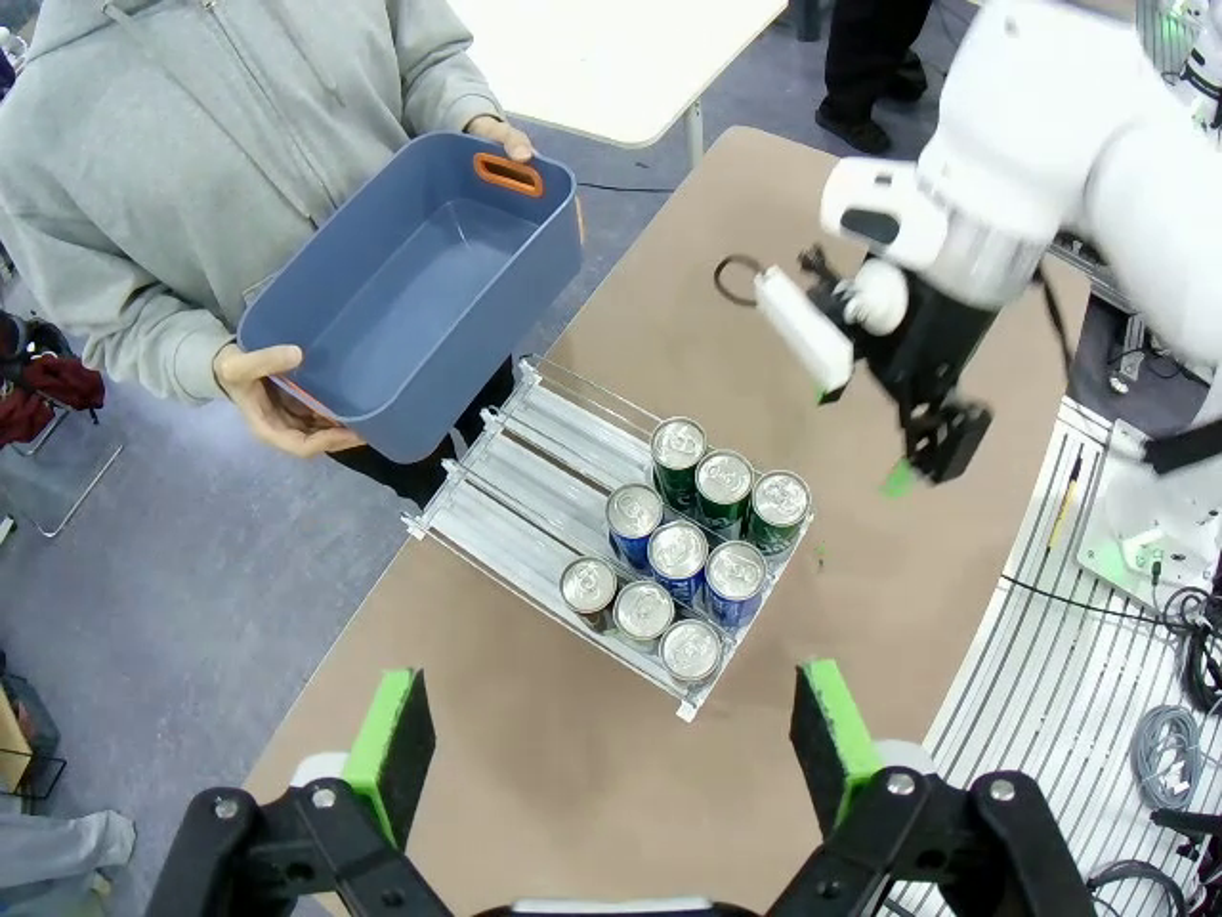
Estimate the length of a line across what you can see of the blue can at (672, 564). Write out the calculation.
Real size ≈ 4.5 cm
Edge pixels: (650, 564), (703, 564)
Size in pixels = 703 - 650 = 53 px
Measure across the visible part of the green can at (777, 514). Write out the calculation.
Real size ≈ 4.7 cm
Edge pixels: (751, 511), (804, 518)
Size in pixels = √((804 - 751)² + (518 - 511)²) = 53 px
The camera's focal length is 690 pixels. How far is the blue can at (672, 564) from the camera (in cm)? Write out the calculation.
Depth = focal length · real size / size in pixels = 690 · 4.5 / 53 = 58.6 cm
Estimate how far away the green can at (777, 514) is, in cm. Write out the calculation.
Depth = focal length · real size / size in pixels = 690 · 4.7 / 53 = 61.2 cm
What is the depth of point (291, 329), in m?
0.562
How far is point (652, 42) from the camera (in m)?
1.111
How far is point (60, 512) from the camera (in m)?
1.949
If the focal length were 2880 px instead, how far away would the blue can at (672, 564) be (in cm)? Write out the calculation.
Depth = focal length · real size / size in pixels = 2880 · 4.5 / 53 = 244.5 cm
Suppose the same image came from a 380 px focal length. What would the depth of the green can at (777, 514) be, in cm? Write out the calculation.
Depth = focal length · real size / size in pixels = 380 · 4.7 / 53 = 33.7 cm
